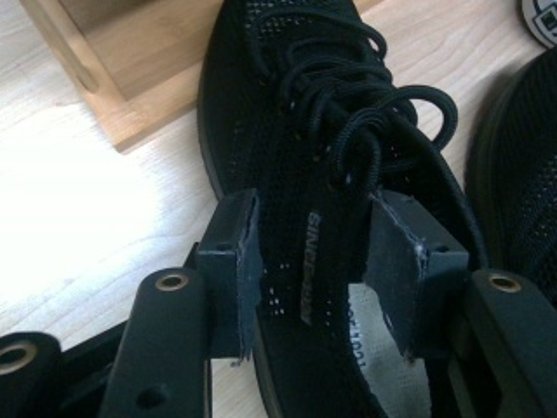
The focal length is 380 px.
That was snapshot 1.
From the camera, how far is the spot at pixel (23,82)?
About 22.9 centimeters.
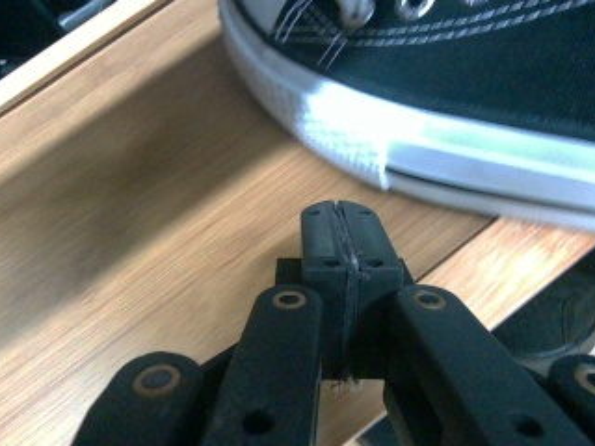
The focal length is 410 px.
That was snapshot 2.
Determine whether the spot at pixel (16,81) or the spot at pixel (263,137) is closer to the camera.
The spot at pixel (263,137).
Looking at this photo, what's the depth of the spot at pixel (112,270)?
About 14.5 centimeters.
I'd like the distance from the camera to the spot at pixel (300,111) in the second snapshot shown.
About 12.8 centimeters.
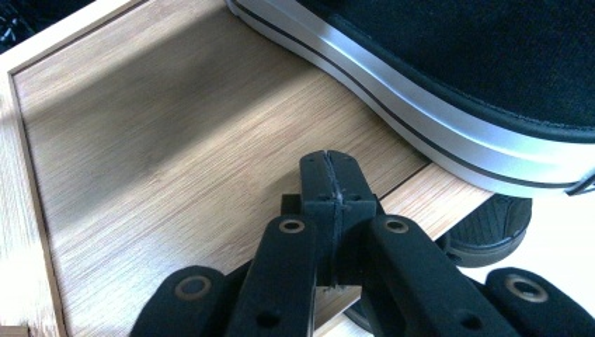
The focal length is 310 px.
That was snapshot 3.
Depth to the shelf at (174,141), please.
About 14.1 centimeters.
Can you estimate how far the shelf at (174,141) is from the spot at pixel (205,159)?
About 2.0 centimeters.
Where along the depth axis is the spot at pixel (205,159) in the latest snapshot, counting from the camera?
About 13.3 centimeters.
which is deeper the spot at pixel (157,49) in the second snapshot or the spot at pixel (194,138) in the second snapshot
The spot at pixel (157,49) in the second snapshot.
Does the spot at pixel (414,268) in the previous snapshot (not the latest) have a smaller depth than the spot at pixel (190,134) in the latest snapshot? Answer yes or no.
Yes.
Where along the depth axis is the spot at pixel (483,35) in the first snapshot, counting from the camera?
About 26.6 centimeters.
